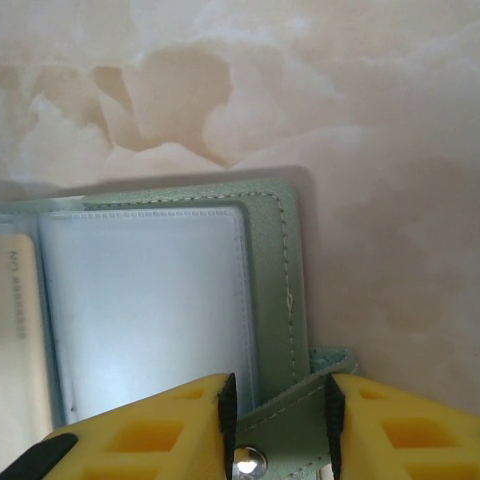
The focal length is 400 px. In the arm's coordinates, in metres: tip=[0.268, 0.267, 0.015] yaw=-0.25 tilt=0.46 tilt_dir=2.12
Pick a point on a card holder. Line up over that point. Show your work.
Card holder: at (280, 260)
Where the gripper would land: (284, 390)
Gap right in the picture ≈ -0.002 m
Gap up in the picture ≈ 0.032 m
Picture right, in the arm's axes = (cos(yaw), sin(yaw)) = (cos(-0.25), sin(-0.25)) = (0.969, -0.247)
Picture up, in the arm's axes = (-sin(yaw), cos(yaw)) = (0.247, 0.969)
Move = gap right × picture right + gap up × picture up = -0.002 × (0.969, -0.247) + 0.032 × (0.247, 0.969) = (0.006, 0.032) m
Target = tip + move = (0.268, 0.267) + (0.006, 0.032) = (0.274, 0.299) m
Length of the move = √(0.006² + 0.032²) = 0.033 m
Lined up before the move (within 0.02 m)? 0.033 ≥ 0.02, so no
